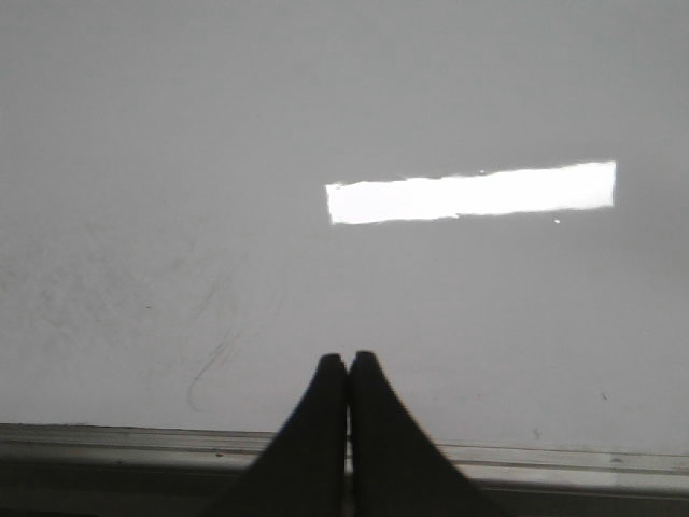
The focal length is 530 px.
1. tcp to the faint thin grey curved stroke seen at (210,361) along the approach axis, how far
around 16.0 cm
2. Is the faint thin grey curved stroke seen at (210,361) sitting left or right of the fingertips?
left
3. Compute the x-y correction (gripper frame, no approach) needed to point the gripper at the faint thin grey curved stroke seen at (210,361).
left: 7.7 cm and down: 9.4 cm
